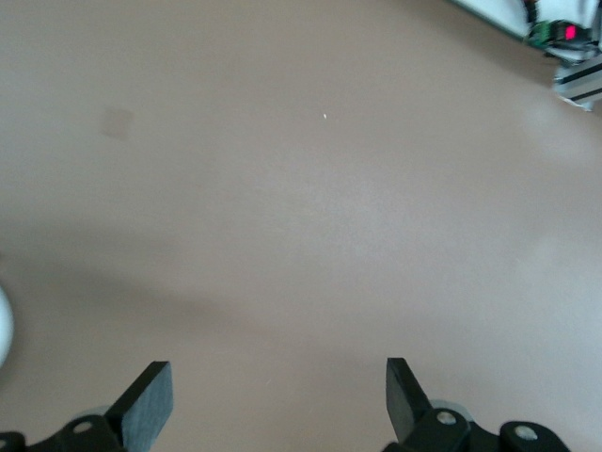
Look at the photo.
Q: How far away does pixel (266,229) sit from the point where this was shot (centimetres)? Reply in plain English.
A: Pixel (266,229) lies at roughly 40.4 cm from the camera.
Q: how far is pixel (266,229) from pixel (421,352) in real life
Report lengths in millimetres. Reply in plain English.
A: Measured point to point, pixel (421,352) and pixel (266,229) are 252 mm apart.
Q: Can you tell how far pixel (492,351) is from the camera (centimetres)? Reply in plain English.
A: The estimated depth of pixel (492,351) from the camera is 48.6 cm.
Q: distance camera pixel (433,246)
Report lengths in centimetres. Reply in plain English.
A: From where the picture was taken, pixel (433,246) is about 45.6 cm away.
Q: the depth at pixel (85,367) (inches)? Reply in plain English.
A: The depth of pixel (85,367) is 14.3 in.
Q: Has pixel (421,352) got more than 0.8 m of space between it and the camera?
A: no
